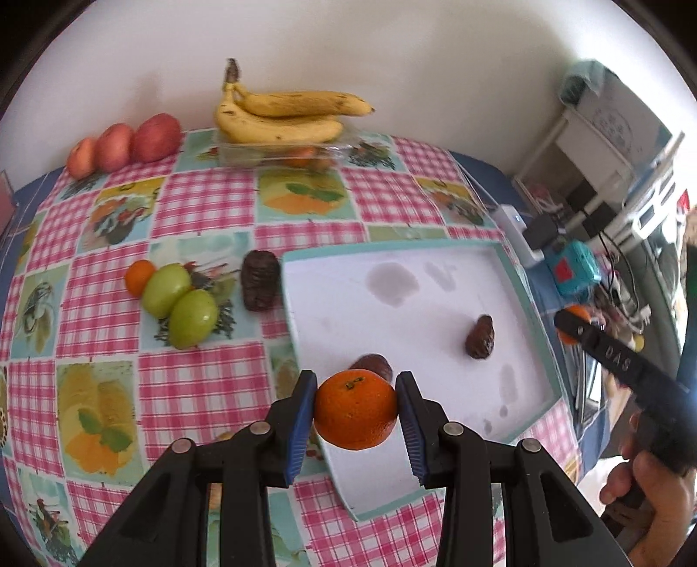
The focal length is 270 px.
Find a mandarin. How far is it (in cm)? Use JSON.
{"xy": [355, 409], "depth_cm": 9.1}
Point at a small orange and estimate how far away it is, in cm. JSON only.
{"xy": [139, 276], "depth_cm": 18.2}
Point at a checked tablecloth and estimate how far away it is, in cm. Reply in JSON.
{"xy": [183, 384], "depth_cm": 18.4}
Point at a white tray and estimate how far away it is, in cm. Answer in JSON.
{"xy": [436, 323], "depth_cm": 27.2}
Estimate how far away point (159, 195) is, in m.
0.25
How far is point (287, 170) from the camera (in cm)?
31.8
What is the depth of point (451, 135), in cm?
45.5
